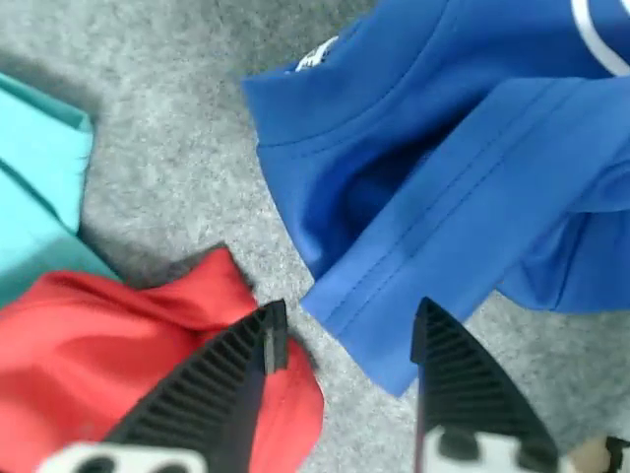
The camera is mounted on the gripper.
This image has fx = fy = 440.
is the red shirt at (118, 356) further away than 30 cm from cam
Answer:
Nope.
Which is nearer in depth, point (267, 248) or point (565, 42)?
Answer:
Point (565, 42).
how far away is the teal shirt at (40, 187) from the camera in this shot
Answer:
17.6 cm.
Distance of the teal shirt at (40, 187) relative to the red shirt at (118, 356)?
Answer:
7.4 cm.
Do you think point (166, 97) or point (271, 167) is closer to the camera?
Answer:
Point (271, 167).
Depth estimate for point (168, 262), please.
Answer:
19.0 cm.
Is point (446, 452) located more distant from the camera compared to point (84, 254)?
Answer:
Nope.
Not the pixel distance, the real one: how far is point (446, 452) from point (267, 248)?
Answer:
12.8 cm.
